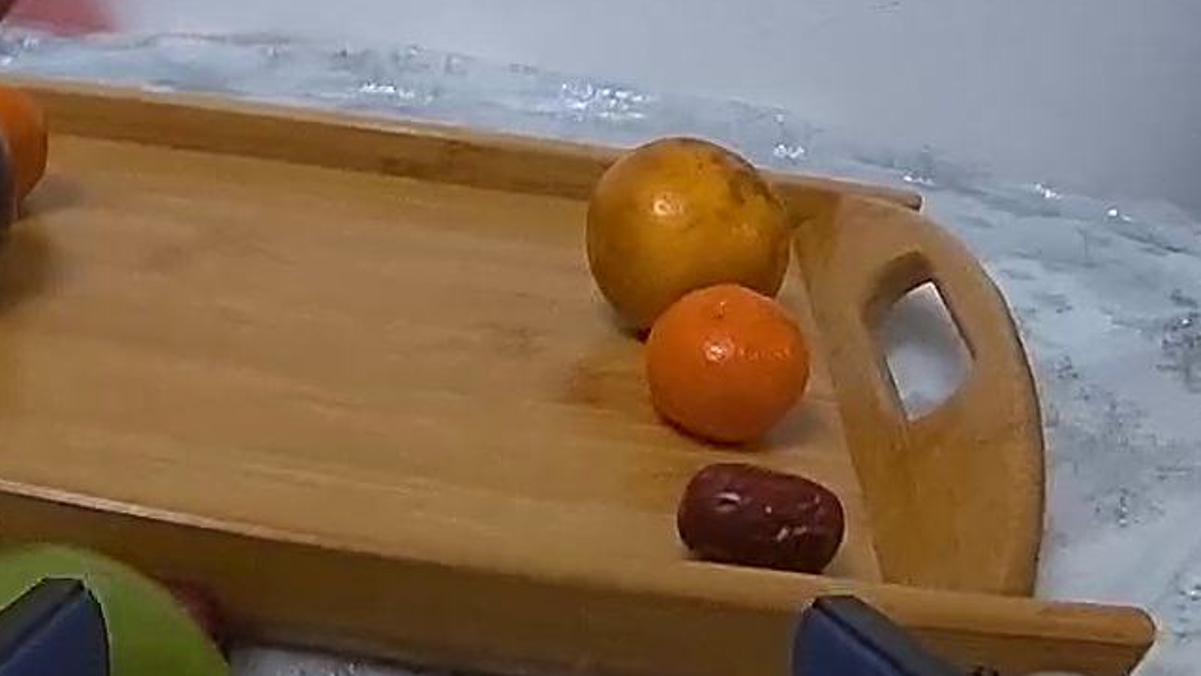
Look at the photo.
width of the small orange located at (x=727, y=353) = 1.4 inches
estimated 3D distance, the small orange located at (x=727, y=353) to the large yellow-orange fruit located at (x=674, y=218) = 1.9 inches
